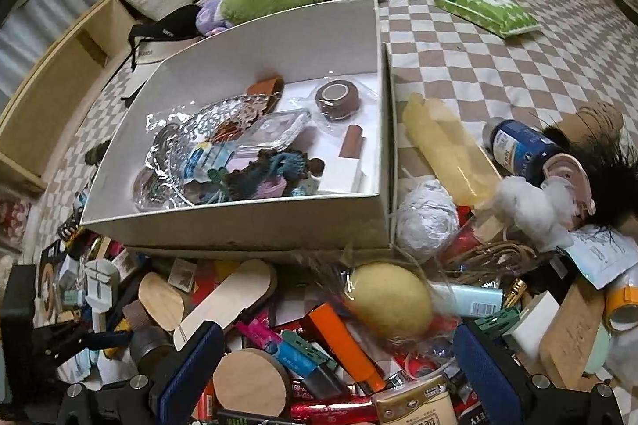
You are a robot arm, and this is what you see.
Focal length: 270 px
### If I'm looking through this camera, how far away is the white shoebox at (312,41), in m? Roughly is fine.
0.24 m

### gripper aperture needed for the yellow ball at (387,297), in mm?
50 mm

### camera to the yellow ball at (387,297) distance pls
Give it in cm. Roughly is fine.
14 cm

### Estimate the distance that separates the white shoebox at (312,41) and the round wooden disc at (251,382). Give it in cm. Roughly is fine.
34 cm

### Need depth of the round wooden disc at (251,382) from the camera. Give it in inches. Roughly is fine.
7 in

